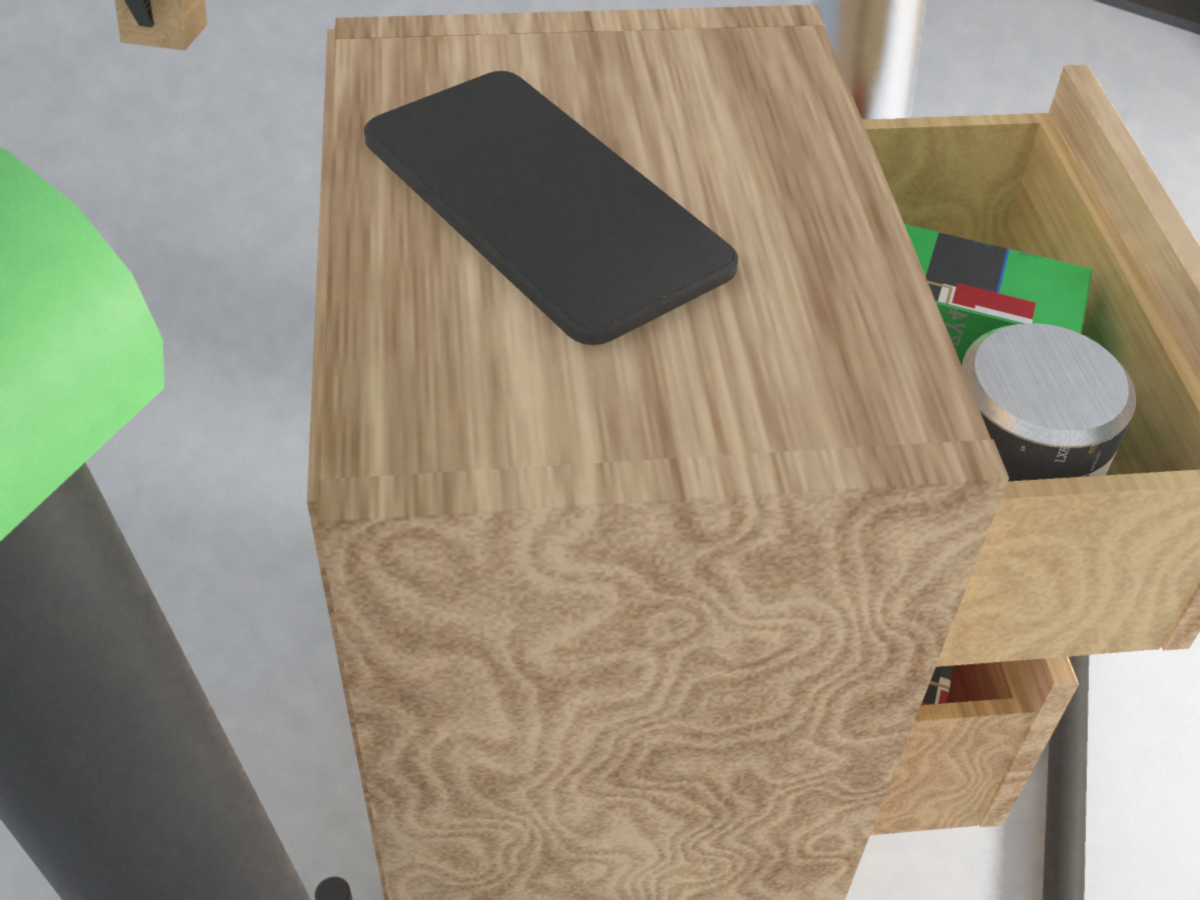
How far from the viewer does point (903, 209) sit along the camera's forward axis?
693mm

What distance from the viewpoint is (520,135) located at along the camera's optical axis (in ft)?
1.810

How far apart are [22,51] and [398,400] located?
1.202 m

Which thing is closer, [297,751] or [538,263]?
[538,263]

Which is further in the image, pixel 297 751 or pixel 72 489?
pixel 297 751

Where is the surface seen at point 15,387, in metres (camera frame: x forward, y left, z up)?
(0.313, 0.133, 0.014)

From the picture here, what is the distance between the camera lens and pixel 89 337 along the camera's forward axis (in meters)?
0.328

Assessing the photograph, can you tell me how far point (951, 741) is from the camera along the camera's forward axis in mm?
634

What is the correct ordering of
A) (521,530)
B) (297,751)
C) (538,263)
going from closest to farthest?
(521,530) → (538,263) → (297,751)

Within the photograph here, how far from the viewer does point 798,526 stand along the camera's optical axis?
454mm

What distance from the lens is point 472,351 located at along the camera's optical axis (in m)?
0.479

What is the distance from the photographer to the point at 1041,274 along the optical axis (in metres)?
0.603

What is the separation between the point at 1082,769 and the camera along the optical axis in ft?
2.940

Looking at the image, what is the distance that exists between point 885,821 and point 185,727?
39.5 centimetres

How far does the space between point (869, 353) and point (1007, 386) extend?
0.069 m

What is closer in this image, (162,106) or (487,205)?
(487,205)

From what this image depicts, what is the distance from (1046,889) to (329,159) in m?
0.620

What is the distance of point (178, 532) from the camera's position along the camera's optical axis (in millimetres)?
1031

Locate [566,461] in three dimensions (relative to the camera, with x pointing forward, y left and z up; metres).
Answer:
(0.446, 0.011, -0.004)

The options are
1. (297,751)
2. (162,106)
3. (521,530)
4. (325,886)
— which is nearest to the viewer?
(521,530)

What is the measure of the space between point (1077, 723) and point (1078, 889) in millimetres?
118

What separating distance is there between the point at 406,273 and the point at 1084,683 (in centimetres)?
63.4

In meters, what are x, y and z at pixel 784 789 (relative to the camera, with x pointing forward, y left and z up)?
(0.592, -0.079, -0.146)
